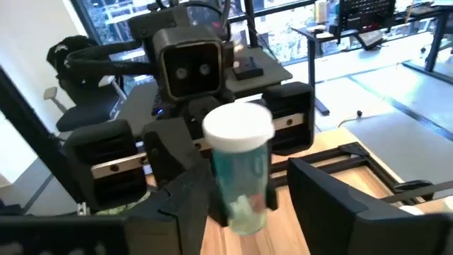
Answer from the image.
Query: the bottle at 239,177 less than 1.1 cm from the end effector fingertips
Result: nope
